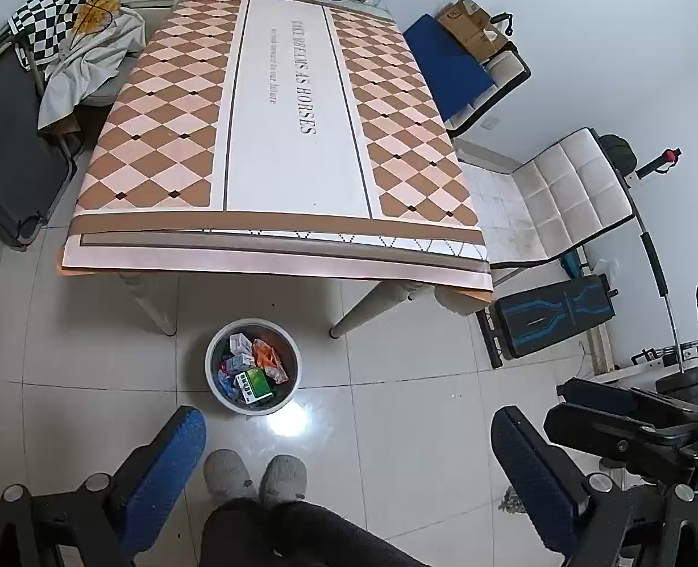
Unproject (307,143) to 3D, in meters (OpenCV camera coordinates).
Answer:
(-0.067, -0.232, 0.540)

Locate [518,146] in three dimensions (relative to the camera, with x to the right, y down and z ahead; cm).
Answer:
(105.1, -87.1, 186.8)

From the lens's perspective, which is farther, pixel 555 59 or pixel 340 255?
pixel 555 59

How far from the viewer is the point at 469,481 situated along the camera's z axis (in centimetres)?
114.1

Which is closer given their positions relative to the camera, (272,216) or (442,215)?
(272,216)

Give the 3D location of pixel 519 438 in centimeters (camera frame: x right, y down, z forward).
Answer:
(5.1, 4.5, 8.6)

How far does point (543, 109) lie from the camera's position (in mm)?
1534

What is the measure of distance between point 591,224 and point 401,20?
3.467ft

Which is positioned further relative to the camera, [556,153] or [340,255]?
[556,153]

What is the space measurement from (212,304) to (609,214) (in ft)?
4.49

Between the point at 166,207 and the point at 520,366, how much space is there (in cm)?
154.8

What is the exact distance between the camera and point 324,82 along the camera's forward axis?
2.050 ft

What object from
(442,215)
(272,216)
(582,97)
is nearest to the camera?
(272,216)

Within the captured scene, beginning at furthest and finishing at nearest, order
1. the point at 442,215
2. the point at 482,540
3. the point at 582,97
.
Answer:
the point at 582,97, the point at 482,540, the point at 442,215

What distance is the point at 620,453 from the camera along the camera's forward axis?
92mm

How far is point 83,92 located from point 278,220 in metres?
0.90

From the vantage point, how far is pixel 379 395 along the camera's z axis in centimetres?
115.0

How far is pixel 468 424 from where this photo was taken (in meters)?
1.23

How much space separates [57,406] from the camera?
0.74 m

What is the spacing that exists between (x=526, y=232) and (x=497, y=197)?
0.17 m

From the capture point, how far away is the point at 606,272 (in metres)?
1.69

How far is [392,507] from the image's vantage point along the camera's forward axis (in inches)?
39.60

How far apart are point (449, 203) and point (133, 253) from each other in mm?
520
